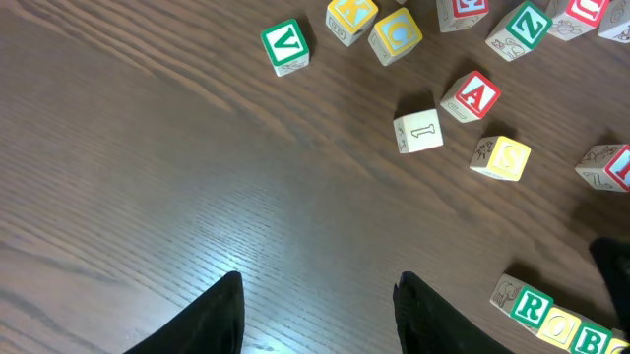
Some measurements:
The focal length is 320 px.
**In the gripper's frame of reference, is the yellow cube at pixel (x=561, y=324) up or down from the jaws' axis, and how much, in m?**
It's 0.158 m down.

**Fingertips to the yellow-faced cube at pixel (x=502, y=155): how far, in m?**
0.230 m in a straight line.

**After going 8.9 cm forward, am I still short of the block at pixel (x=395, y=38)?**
Yes.

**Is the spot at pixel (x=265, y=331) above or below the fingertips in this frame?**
In the frame, the spot at pixel (x=265, y=331) is below the fingertips.

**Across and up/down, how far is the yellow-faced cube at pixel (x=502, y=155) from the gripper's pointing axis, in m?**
Move 0.151 m right and 0.026 m down.

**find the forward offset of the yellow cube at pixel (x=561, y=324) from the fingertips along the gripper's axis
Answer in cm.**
About 11.6 cm along the axis.

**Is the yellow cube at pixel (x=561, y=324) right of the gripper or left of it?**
Hmm, right.

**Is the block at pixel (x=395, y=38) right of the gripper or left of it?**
I'm going with right.

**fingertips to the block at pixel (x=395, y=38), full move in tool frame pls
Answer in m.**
Move 0.062 m right, 0.060 m up and 0.205 m forward.

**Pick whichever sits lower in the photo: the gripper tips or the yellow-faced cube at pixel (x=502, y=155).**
In the photo, the gripper tips appear lower than the yellow-faced cube at pixel (x=502, y=155).

